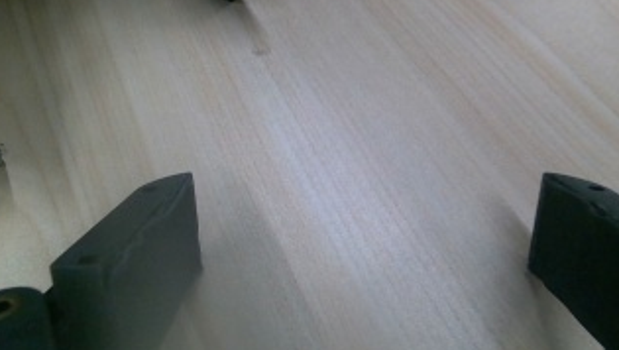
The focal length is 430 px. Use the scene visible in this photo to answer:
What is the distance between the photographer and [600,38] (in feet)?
0.435

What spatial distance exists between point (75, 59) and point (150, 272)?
0.097 meters

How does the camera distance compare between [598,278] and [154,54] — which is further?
[154,54]

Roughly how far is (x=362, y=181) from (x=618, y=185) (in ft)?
0.220

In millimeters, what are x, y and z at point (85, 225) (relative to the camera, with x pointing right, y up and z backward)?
(-57, -13, -111)

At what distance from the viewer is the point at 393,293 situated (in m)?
0.098

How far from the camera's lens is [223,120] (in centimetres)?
12.4

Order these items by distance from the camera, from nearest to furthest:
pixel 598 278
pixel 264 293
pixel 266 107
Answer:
pixel 598 278 → pixel 264 293 → pixel 266 107

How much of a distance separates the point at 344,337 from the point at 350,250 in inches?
0.79

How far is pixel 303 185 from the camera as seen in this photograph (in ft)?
0.370

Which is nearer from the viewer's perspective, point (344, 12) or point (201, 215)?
point (201, 215)

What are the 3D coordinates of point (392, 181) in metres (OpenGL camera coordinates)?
(0.022, -0.002, -0.112)

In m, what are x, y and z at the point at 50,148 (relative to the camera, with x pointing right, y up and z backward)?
(-0.073, 0.007, -0.123)

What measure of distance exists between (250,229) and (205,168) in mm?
22

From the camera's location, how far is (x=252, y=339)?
0.313ft

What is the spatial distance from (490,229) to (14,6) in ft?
0.563

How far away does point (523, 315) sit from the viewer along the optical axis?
3.71 inches

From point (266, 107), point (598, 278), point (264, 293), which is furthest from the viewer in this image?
point (266, 107)

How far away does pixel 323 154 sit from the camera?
0.384 feet

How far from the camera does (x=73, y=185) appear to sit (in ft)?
0.382

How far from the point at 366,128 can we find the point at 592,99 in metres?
0.068

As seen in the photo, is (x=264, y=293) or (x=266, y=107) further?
(x=266, y=107)

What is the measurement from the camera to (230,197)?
0.369ft
